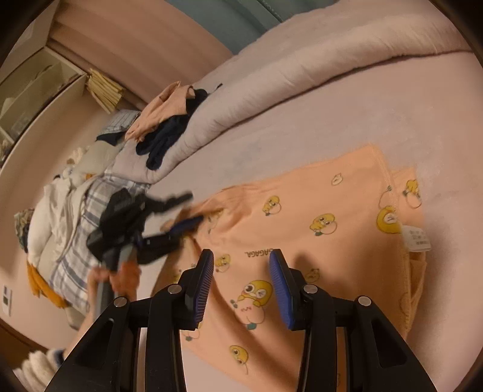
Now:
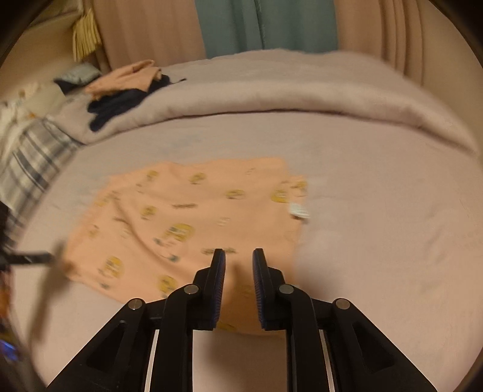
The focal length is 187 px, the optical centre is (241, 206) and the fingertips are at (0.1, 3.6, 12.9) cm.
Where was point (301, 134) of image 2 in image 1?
[378, 101]
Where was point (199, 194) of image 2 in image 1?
[277, 231]
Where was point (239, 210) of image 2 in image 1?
[334, 257]
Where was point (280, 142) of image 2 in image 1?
[359, 121]
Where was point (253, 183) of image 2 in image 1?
[345, 199]
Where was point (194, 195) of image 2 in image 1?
[271, 235]
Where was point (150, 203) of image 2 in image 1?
[222, 251]
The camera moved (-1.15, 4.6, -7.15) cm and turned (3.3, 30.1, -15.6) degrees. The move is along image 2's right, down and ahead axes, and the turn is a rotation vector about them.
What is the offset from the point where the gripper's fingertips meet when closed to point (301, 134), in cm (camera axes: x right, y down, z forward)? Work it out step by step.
In image 1: (378, 101)
Lens distortion: too large to triangulate
Estimated depth ≈ 30.4 cm
Right of the camera ≈ 10.7 cm
Down from the camera ≈ -12.8 cm
From the fingertips = (right, down, depth) − fingertips = (10.7, -12.8, 30.4) − (0.1, 3.6, 12.9) = (10.6, -16.4, 17.5) cm
Would closing now pinch that exact spot? no
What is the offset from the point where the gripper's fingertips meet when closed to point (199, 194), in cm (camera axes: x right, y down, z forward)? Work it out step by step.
In image 1: (277, 231)
Lens distortion: small
Without the rotation = (277, 231) rotated by (-3.3, -30.1, 15.6) degrees = (167, 239)
Disparity in y = 239 − 194 = 45 px
Pixels from centre = 239 − 206 = 33 px
Depth = (focal length × move down − pixels from centre × move ahead) / disparity = (187 × 4.6 − 33 × (-7.15)) / 45 = (860.2 − (-235.95)) / 45 = 1096.15 / 45 = 24.4 cm
Right of the camera = (x − centre x) × depth / focal length = (199 − 241) × 24.4 / 187 = -5.5 cm
Down from the camera = (y − centre y) × depth / focal length = (194 − 206) × 24.4 / 187 = -1.6 cm
From the fingertips = (right, down, depth) − fingertips = (-5.5, -1.6, 24.4) − (0.1, 3.6, 12.9) = (-5.6, -5.2, 11.5) cm
Would closing now pinch that exact spot? no
